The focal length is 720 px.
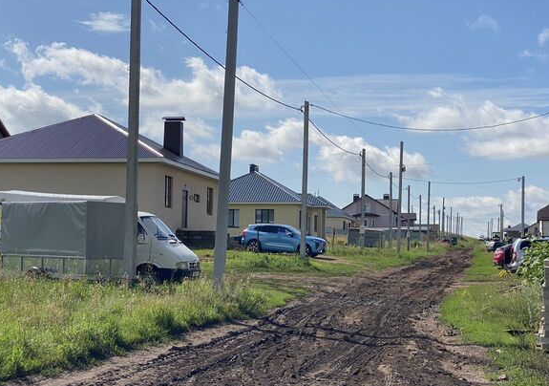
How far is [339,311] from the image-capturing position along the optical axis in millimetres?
15474

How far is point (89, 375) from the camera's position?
330 inches

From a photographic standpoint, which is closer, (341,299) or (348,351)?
(348,351)

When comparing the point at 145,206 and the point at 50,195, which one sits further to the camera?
the point at 145,206

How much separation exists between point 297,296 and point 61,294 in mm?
7095

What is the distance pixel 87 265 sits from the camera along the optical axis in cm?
1675

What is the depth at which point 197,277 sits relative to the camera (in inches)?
716

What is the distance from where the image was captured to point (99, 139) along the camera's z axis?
3276cm

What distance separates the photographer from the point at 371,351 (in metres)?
10.8

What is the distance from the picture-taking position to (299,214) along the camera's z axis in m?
52.3

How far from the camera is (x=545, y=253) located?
14827 millimetres

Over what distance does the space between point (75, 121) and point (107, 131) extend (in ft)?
7.48

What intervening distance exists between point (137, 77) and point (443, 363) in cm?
843

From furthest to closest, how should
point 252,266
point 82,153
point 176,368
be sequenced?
point 82,153
point 252,266
point 176,368

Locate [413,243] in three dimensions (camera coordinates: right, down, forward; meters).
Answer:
(14.71, 5.29, 75.71)

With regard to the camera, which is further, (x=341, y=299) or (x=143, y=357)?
(x=341, y=299)

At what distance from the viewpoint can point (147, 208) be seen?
30380 mm

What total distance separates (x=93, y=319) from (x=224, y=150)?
19.0 feet

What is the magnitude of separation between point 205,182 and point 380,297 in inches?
770

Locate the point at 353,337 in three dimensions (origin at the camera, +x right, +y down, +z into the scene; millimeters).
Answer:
(1331, 2430, 12061)

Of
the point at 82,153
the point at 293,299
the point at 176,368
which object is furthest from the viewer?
the point at 82,153

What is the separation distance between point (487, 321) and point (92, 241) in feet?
29.6

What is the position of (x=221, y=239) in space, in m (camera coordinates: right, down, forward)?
(-1.11, 0.98, 15.18)
